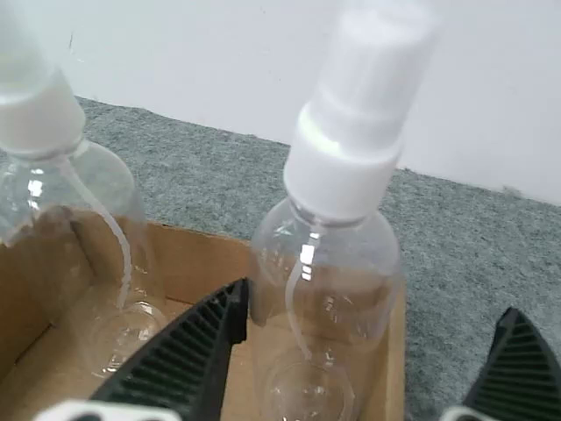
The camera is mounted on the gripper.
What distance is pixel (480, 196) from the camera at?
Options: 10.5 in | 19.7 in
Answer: 10.5 in
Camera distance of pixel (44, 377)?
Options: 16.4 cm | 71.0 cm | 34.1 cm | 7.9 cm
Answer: 16.4 cm
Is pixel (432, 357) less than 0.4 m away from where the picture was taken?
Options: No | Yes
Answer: Yes
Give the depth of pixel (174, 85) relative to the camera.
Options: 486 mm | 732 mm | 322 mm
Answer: 322 mm
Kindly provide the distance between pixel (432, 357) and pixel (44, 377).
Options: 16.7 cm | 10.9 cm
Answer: 16.7 cm
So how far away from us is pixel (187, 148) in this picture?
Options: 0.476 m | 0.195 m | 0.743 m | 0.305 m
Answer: 0.305 m
